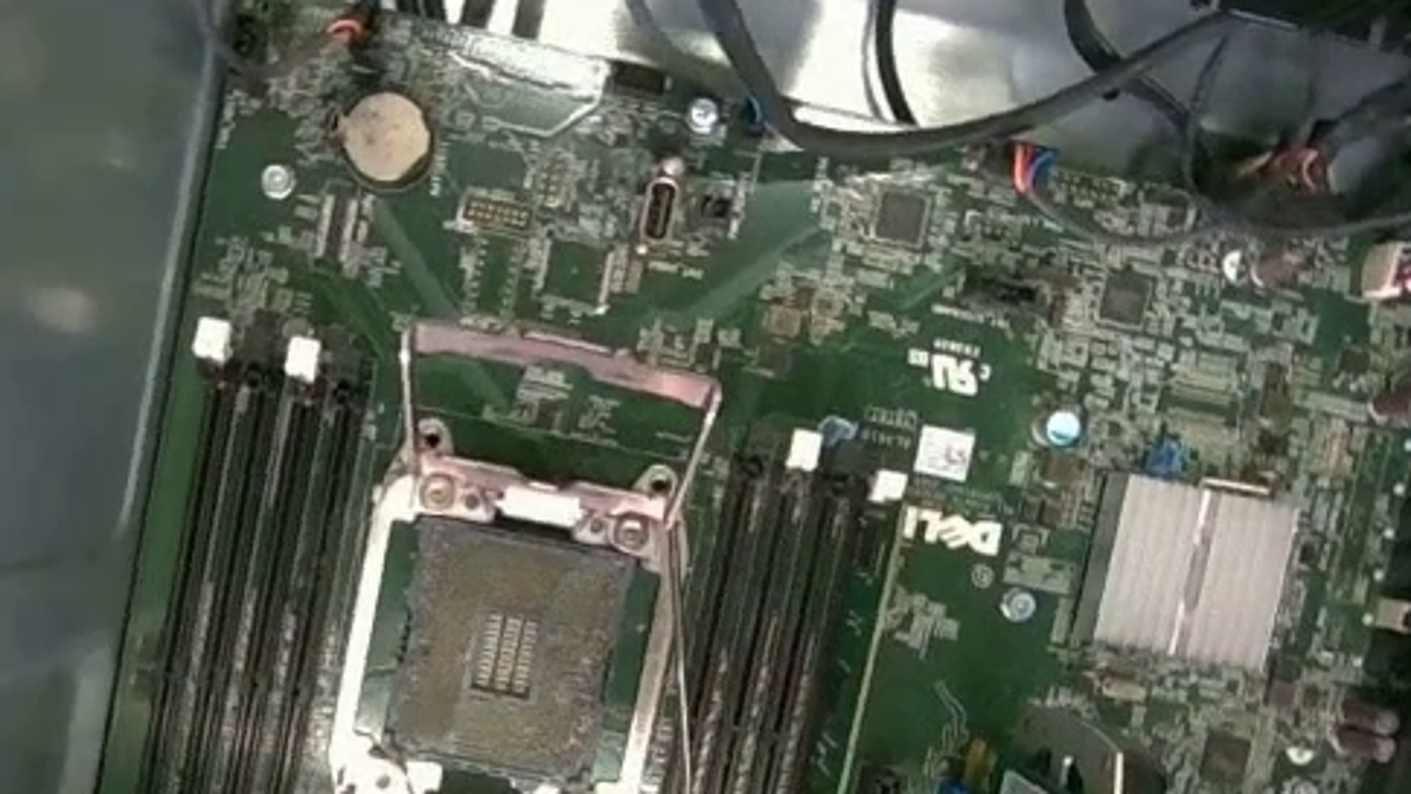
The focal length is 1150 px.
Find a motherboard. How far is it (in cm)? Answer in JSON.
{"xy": [638, 460], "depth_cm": 28.0}
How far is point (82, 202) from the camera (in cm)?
21.6
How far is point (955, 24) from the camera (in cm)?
28.9
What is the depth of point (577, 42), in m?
0.286
